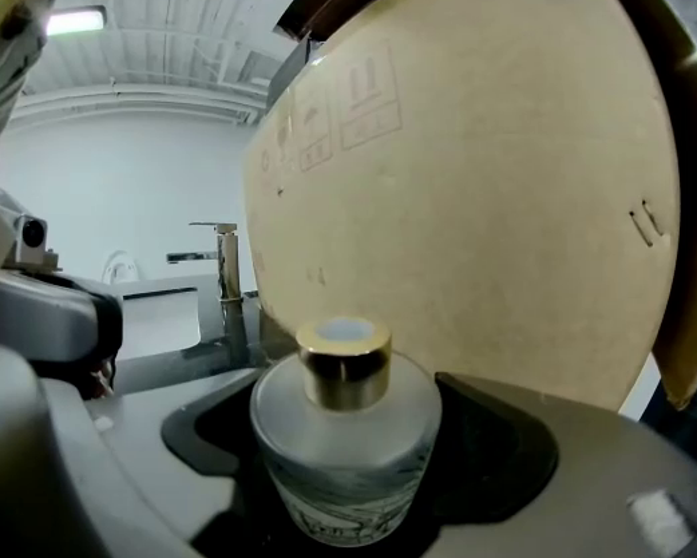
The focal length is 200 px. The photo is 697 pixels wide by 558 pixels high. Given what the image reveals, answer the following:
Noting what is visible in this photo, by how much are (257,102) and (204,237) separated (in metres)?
1.647

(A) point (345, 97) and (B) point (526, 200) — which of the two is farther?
(A) point (345, 97)

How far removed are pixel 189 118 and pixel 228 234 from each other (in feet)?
8.797

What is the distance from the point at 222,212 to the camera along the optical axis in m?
2.109

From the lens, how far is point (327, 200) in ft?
0.509

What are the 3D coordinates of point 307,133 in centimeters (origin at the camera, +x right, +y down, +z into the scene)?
(-3.7, -12.9, 15.3)

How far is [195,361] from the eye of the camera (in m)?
0.188

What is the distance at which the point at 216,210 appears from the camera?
6.759 feet

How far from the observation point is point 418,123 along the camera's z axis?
0.087 m

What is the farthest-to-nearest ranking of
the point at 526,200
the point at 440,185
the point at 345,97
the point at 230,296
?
the point at 230,296 → the point at 345,97 → the point at 440,185 → the point at 526,200

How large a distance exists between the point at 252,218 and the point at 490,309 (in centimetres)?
35.6

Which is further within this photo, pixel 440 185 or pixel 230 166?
pixel 230 166

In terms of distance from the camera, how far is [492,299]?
0.085 m

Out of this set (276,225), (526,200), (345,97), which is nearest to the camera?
(526,200)

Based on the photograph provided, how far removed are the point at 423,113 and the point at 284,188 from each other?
165mm

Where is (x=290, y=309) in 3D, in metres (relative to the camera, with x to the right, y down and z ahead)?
(-0.079, 0.042, 0.269)

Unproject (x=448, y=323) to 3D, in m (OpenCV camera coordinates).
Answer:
(0.056, 0.025, 0.105)

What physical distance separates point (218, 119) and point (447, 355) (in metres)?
3.076

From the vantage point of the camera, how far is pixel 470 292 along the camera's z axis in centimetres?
9.3

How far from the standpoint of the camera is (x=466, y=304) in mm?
96

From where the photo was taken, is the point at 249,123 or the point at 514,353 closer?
the point at 514,353

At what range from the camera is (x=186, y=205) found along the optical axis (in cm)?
184.1

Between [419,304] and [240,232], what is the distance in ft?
8.652
